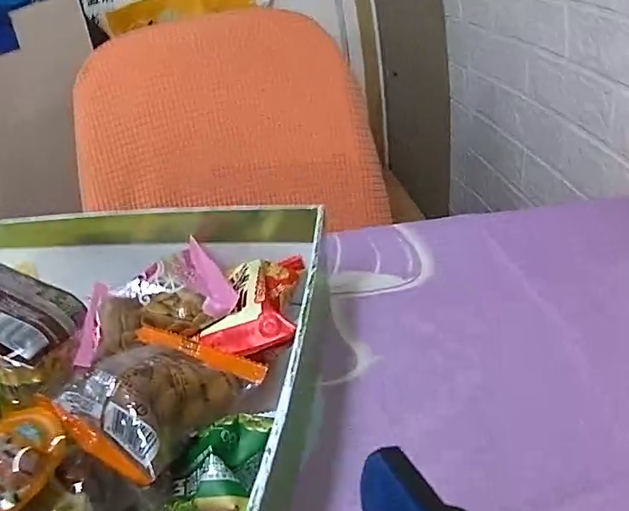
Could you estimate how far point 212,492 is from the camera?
0.573ft

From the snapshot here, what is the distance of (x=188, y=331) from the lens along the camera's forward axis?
9.61 inches

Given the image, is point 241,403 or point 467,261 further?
point 467,261

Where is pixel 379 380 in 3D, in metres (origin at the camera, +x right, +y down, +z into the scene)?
(0.036, 0.064, 0.268)

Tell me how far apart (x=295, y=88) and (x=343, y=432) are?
460 mm

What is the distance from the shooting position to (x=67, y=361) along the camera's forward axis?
0.219 meters

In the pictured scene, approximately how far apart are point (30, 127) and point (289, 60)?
373 mm

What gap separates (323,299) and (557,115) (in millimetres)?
523

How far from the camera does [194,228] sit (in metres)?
0.303

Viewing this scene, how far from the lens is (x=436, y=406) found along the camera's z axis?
0.824 feet

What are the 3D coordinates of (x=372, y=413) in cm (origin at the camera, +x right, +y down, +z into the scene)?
(3.1, 7.6, 25.0)

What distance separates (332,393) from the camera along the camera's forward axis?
0.262 m

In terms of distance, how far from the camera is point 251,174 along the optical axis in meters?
0.611

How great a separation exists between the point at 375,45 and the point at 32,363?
2.875 ft

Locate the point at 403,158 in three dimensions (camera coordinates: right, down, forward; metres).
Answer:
(0.187, -0.194, 1.047)

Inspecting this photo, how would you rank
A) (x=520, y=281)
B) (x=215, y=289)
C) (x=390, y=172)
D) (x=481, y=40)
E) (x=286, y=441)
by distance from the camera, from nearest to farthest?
(x=286, y=441), (x=215, y=289), (x=520, y=281), (x=481, y=40), (x=390, y=172)

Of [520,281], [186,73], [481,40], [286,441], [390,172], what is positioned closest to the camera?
[286,441]

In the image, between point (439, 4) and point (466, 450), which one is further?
point (439, 4)

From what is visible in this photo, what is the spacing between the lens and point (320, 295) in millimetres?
251

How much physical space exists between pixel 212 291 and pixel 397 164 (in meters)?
0.858

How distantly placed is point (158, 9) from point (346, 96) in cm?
42.5

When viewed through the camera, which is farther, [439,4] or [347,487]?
[439,4]

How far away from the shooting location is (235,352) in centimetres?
23.1
